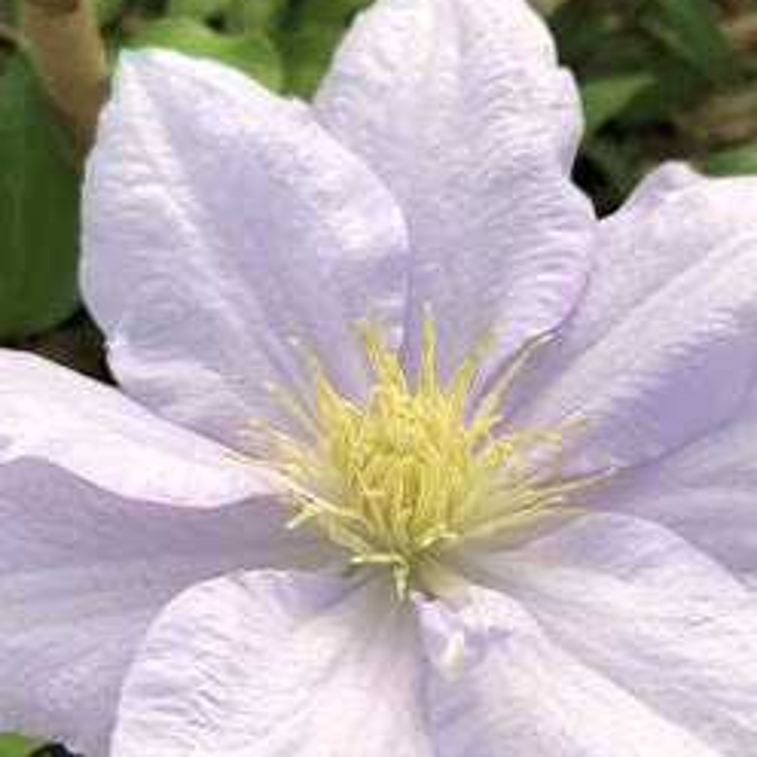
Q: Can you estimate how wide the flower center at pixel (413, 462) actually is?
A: 1.6 in
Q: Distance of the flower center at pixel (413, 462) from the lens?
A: 13.0 in
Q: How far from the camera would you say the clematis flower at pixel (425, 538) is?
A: 13.1 in
